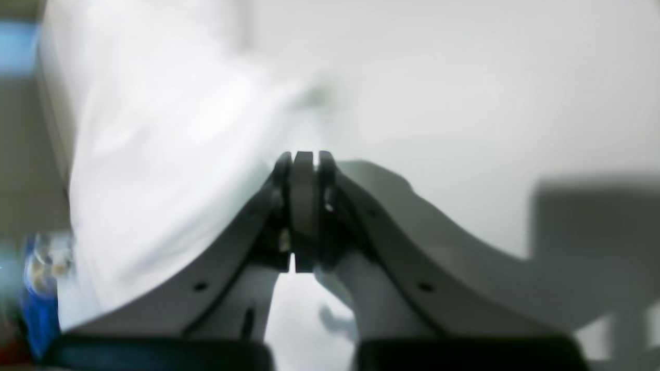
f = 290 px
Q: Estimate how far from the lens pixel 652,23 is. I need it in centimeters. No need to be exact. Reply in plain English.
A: Pixel 652,23 appears at a camera distance of 9 cm.
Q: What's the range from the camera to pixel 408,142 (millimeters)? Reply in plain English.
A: The camera sees pixel 408,142 at a depth of 141 mm.
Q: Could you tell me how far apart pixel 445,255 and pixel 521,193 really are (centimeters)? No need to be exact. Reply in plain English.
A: Measured in 3D, the distance from pixel 445,255 to pixel 521,193 is 4 cm.
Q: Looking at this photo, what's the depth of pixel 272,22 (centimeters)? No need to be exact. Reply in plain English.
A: The range from the camera to pixel 272,22 is 19 cm.
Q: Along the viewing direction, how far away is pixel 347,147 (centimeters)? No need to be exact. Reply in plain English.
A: Looking through the camera, pixel 347,147 is about 16 cm away.
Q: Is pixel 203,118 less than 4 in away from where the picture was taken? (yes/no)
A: No.
